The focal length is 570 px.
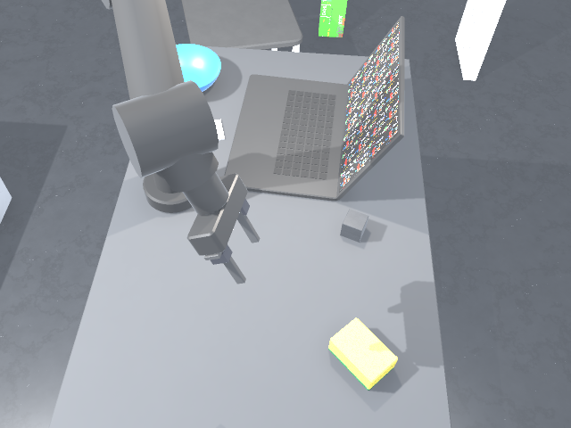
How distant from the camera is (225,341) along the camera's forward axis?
3.167ft

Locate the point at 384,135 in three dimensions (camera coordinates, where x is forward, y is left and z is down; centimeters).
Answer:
(104.3, -18.3, -14.5)

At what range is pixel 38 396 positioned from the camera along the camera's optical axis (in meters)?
1.809

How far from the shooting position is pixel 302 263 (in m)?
1.065

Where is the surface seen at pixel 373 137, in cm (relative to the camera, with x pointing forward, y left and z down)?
(108.8, -16.9, -14.6)

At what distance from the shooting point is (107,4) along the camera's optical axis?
30.03 inches

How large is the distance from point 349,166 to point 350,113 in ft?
0.558

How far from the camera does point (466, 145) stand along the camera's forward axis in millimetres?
2541

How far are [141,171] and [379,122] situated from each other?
57.8cm

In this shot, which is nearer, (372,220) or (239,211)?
(239,211)

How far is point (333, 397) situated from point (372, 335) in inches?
4.64

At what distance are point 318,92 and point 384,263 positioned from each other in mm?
477

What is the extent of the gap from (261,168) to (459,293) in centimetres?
119.6

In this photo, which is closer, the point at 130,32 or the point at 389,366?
the point at 130,32

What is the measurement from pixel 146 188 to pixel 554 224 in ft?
5.904

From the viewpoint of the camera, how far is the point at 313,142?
1239 mm

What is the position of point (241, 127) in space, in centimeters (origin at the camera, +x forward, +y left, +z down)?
(125.8, 9.8, -19.1)

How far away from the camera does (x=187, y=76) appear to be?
1369mm

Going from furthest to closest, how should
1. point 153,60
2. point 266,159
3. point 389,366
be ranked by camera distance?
1. point 266,159
2. point 389,366
3. point 153,60

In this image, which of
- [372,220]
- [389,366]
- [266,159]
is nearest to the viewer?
[389,366]

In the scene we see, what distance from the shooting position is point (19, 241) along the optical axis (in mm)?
2159

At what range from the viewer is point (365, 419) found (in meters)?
0.894
